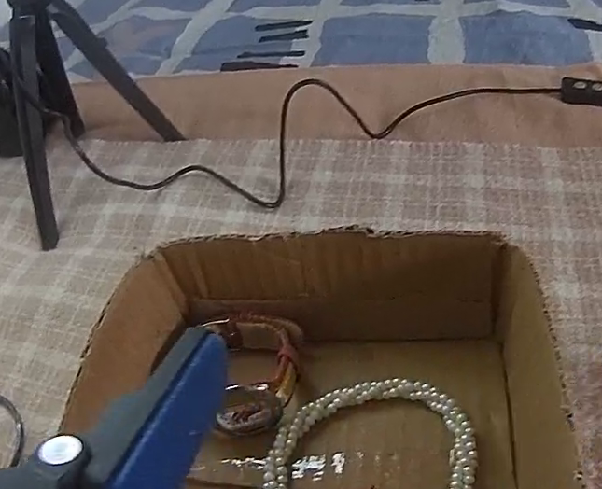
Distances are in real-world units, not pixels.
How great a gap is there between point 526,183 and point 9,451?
1.094 ft

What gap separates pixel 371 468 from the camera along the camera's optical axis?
222 millimetres

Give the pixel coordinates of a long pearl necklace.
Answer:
[315,479]

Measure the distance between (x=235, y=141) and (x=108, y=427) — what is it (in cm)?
34.6

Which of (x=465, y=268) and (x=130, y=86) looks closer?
(x=465, y=268)

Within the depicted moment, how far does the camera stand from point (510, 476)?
0.205 meters

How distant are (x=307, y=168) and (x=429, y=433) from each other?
20.4cm

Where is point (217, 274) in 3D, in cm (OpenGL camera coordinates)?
(-3.8, -1.4, -26.1)

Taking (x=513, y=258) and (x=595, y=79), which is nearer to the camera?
(x=513, y=258)

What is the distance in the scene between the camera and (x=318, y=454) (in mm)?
230

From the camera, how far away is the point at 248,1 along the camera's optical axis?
67.1 cm

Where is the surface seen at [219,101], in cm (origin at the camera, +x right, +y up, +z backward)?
(-6.9, 11.6, -46.2)

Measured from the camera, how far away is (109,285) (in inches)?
13.13

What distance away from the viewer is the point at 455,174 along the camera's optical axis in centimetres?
34.4

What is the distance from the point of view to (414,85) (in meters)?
0.429

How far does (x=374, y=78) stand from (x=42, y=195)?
270 millimetres

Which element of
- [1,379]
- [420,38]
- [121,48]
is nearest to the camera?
[1,379]

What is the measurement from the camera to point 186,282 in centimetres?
26.6
